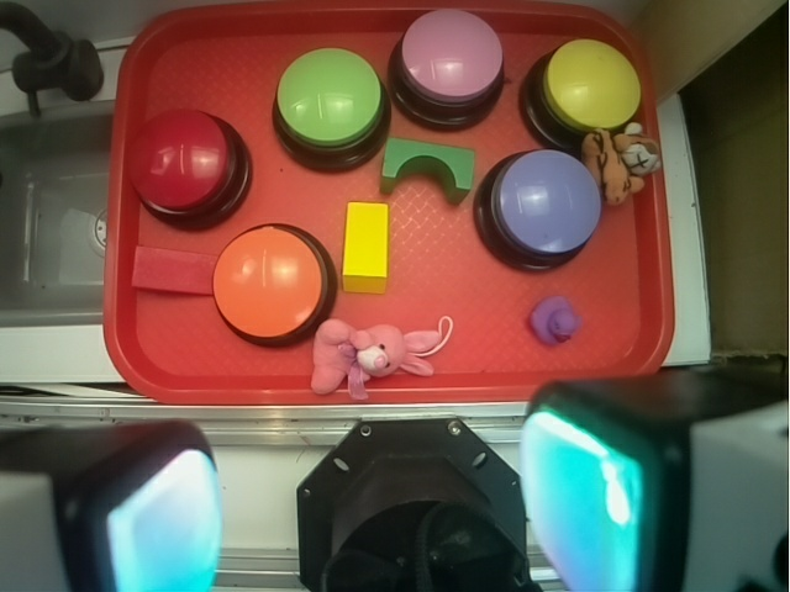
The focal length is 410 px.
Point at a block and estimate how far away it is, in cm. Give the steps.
Location: (365, 247)
Endpoints: (364, 292), (368, 202)
Span in pixels = √((368 - 364)² + (292 - 202)²) = 90 px
Actual span ≈ 6.4 cm
Distance = focal length × actual span / span in pixels = 410 × 6.4 / 90 = 29.2 cm
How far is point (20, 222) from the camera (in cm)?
29.6
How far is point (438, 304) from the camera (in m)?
0.295
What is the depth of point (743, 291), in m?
0.283
